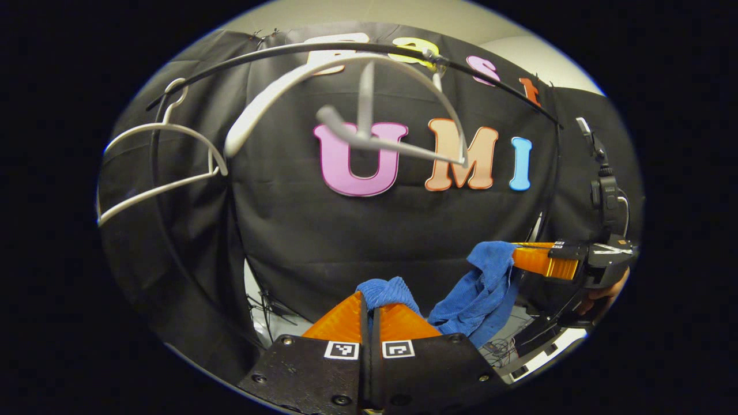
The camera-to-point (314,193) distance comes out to 23.4 inches.
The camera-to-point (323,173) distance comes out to 22.6 inches.
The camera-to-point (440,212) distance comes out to 24.9 inches.
